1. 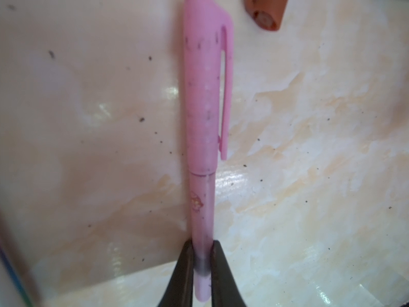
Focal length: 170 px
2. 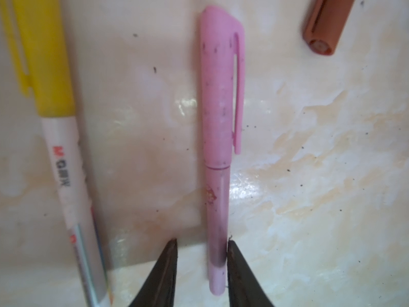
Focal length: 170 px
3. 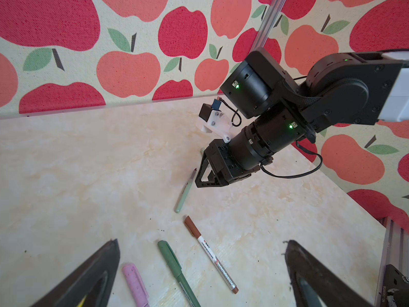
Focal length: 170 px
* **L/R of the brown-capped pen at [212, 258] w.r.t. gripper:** right
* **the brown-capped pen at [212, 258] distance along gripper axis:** 13.3 cm
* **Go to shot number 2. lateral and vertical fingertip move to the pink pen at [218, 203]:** right by 0.9 cm; up by 2.9 cm
